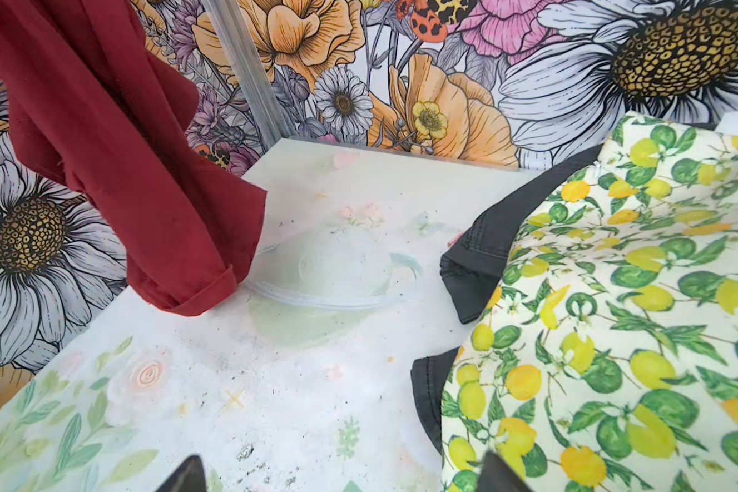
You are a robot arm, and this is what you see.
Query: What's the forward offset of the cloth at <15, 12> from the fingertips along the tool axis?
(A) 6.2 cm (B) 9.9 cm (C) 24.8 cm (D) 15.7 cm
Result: (C)
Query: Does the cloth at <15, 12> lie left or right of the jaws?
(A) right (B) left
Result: (B)
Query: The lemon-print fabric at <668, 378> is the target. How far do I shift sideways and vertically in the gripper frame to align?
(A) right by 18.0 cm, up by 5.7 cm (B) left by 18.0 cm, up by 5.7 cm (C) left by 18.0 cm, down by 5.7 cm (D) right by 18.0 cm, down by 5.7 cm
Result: (D)
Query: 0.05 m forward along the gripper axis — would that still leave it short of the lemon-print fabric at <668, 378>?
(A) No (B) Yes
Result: (B)
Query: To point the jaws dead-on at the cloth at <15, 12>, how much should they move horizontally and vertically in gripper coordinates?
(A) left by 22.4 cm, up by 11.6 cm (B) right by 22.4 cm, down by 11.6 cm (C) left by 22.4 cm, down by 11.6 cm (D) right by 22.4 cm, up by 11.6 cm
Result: (A)
